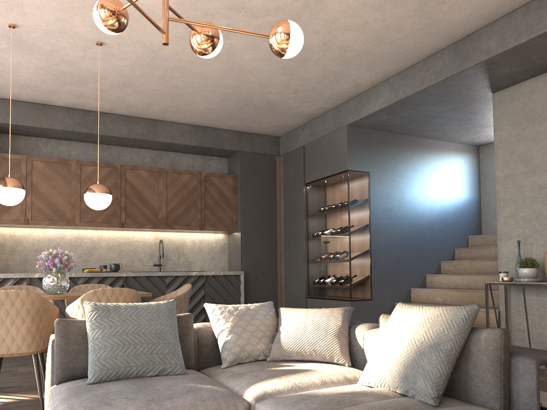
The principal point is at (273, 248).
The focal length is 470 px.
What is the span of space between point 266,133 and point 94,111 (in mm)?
2482

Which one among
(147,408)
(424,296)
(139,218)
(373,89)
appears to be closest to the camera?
(147,408)

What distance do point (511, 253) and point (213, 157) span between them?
452 centimetres

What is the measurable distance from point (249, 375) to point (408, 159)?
4.61 meters

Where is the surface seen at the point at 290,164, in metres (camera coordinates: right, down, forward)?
(0.25, -1.26, 7.08)

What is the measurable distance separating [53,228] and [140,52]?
2905 mm

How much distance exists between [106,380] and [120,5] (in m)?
2.03

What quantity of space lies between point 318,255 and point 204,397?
14.3ft

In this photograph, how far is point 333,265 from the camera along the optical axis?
611cm

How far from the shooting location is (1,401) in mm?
3494

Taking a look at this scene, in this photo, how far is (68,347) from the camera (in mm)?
2566

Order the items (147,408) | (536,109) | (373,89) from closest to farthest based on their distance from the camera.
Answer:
(147,408) → (536,109) → (373,89)

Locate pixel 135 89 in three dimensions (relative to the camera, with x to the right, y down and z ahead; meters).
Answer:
(-1.59, -1.83, 5.45)

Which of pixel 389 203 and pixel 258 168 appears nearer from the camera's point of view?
pixel 389 203

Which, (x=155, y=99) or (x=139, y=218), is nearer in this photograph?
(x=155, y=99)

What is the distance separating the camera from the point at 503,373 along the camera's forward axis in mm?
1967

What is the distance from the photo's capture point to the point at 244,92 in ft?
18.2

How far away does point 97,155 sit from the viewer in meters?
6.59

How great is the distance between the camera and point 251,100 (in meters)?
5.81

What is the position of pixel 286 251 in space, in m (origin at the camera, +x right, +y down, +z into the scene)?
(0.19, 0.05, 7.16)

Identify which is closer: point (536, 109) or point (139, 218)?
point (536, 109)

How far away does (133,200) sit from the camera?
645 cm

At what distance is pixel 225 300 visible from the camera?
6.76 meters
